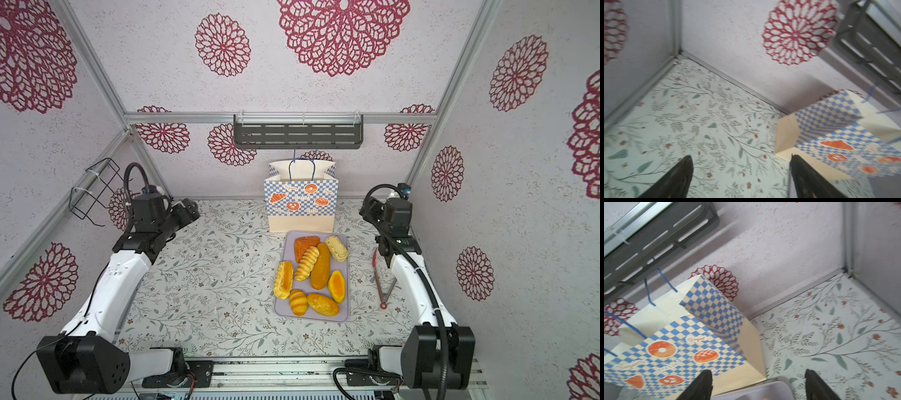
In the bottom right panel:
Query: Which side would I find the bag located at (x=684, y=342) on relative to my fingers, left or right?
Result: Left.
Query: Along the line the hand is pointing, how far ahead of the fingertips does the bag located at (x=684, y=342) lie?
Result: 5.1 in.
